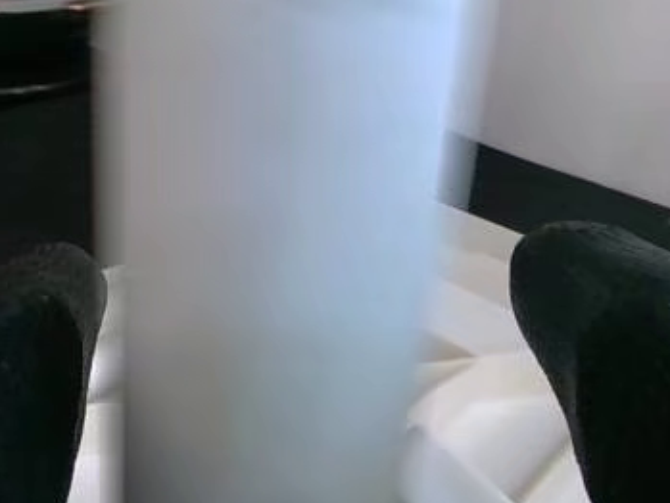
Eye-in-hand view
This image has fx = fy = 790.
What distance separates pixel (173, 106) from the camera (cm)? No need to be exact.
7 cm
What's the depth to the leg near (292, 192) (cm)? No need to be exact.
7 cm
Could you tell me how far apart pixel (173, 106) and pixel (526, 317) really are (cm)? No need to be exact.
5 cm
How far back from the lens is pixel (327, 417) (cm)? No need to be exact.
8 cm
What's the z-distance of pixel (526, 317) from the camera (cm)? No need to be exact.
10 cm
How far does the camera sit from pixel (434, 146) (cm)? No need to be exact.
8 cm
